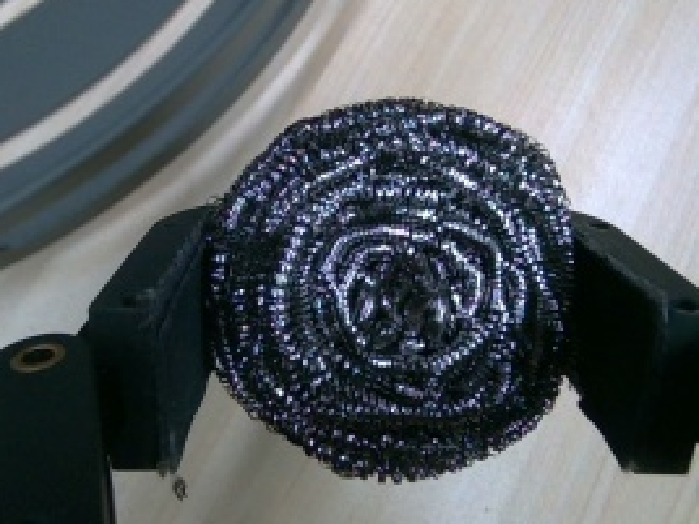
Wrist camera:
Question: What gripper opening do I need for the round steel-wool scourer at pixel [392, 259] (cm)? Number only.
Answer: 5.4

